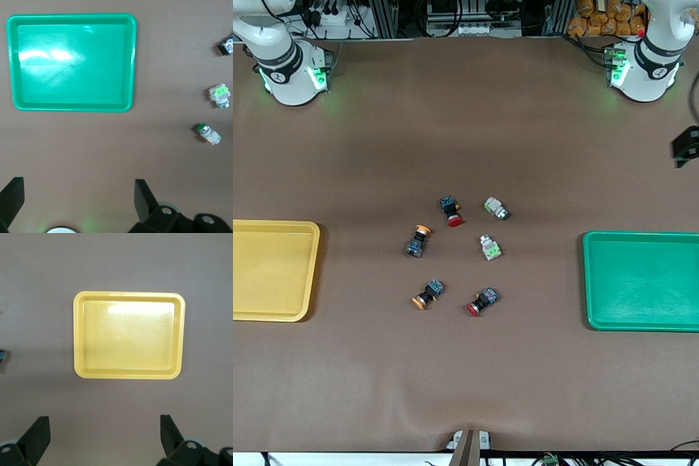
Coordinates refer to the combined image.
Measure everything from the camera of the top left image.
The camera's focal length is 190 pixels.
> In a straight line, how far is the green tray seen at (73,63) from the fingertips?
0.421 meters in a straight line.
